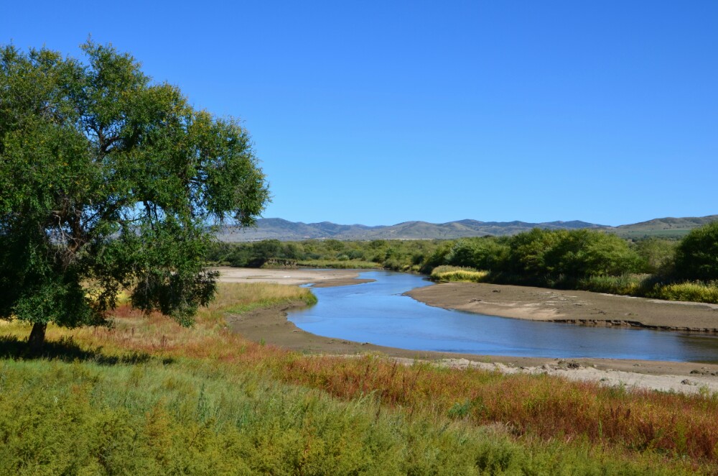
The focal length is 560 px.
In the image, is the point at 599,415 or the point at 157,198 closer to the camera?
the point at 599,415

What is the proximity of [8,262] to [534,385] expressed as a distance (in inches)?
514

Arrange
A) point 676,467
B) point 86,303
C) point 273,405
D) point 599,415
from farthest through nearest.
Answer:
point 86,303 → point 599,415 → point 273,405 → point 676,467

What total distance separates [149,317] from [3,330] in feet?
23.5

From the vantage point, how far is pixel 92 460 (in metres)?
5.90

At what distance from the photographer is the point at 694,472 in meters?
7.54

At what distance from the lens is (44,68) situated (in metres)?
15.4

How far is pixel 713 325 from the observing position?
34250 mm

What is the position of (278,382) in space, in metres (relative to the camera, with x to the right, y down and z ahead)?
(-1.75, 3.11, 12.09)

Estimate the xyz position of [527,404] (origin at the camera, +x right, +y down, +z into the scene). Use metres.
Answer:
(3.47, 3.42, 11.53)

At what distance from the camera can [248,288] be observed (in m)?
50.8

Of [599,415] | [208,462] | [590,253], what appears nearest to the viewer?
[208,462]

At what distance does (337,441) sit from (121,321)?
24.2 m

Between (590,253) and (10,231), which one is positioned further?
(590,253)

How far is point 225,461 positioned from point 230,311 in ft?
113

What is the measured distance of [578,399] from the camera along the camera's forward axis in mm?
11805

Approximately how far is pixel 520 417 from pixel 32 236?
12.2 metres

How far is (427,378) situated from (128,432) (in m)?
8.92

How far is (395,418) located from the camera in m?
8.90

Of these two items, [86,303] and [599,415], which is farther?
[86,303]

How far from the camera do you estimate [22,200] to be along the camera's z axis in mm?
13094

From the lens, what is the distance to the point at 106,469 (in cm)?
596

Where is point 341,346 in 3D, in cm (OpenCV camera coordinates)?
(-85, 523, 2692)
